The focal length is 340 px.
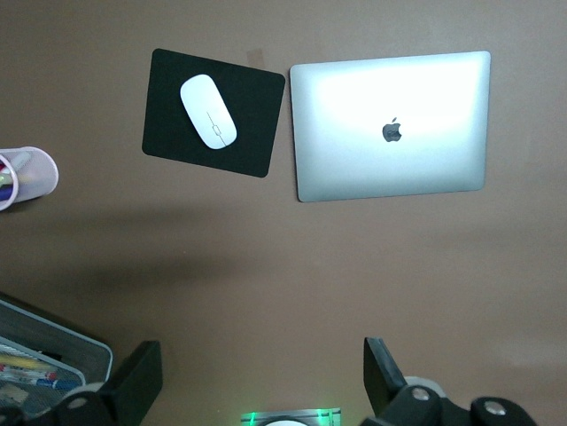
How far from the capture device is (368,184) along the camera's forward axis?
55.7 cm

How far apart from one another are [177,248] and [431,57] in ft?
1.667

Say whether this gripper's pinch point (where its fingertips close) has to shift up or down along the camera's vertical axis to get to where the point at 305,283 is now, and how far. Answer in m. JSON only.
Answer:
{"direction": "down", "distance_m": 0.054}

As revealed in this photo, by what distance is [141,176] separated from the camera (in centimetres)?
56.1

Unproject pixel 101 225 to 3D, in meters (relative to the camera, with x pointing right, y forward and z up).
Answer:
(-0.314, 0.580, -0.015)

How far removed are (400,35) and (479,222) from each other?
0.327m

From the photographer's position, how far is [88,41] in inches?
20.26

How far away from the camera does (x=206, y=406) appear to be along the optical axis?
2.163 feet

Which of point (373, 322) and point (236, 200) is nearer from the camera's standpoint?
point (236, 200)

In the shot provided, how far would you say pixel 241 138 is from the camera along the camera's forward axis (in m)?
0.546

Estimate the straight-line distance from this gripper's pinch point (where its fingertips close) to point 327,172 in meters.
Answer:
0.418

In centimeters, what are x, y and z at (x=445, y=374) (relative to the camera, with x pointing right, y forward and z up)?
(29.9, 64.1, -29.7)

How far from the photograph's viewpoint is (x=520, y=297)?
606 millimetres

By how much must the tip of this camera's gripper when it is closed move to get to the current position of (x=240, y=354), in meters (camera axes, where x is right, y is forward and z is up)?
(-0.074, 0.469, -0.193)

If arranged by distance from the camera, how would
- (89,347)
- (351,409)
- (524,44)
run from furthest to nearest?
(351,409) > (89,347) > (524,44)

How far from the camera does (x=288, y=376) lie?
64.3cm

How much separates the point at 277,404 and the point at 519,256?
1.691 feet

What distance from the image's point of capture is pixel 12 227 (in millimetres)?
581

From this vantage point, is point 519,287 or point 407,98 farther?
point 519,287

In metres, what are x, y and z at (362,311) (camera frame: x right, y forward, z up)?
(0.137, 0.613, -0.170)

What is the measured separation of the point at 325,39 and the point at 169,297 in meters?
0.498

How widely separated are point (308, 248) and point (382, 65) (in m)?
0.311

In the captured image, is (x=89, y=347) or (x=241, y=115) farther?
(x=89, y=347)

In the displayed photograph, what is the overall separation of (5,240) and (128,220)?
219 millimetres

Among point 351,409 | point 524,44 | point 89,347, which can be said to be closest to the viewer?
point 524,44

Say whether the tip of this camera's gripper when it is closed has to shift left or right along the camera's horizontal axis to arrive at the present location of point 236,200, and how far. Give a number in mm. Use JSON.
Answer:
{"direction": "left", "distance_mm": 71}

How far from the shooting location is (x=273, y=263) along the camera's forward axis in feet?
1.947
